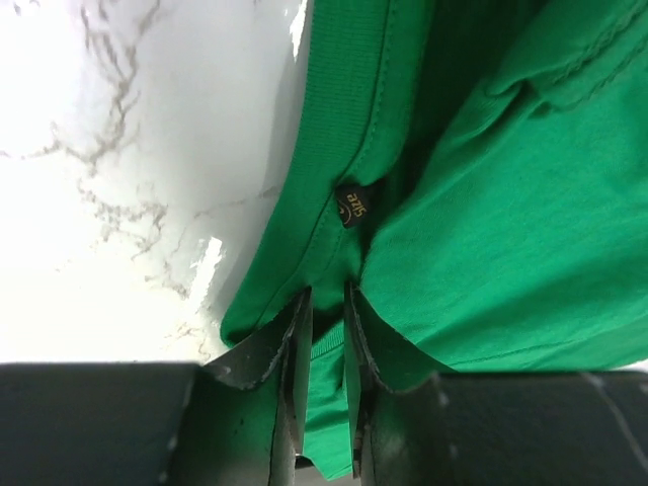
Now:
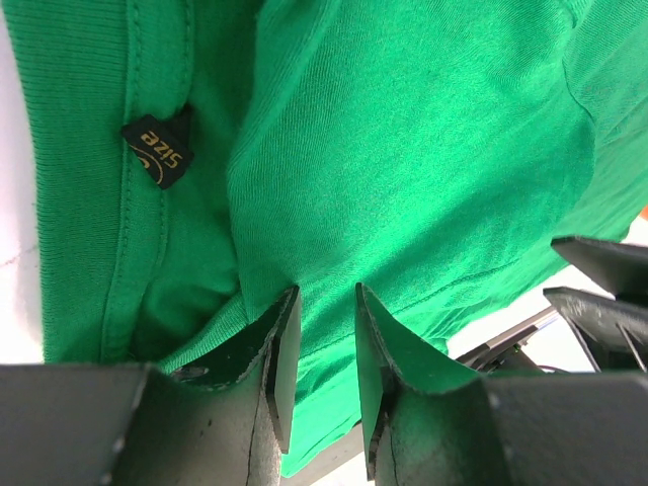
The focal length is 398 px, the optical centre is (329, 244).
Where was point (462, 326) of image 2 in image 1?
hidden
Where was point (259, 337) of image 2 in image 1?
on the gripper
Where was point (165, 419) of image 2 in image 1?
on the gripper
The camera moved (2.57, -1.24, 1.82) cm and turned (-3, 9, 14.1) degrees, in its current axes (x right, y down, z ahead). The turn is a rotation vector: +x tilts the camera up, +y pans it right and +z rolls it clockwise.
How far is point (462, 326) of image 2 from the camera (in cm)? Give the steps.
Same point in image 1: hidden, so can't triangulate
Depth ≈ 32.3 cm
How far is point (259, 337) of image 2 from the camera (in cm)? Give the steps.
Same point in image 1: it moves with the camera, so can't triangulate
Depth ≈ 9.3 cm
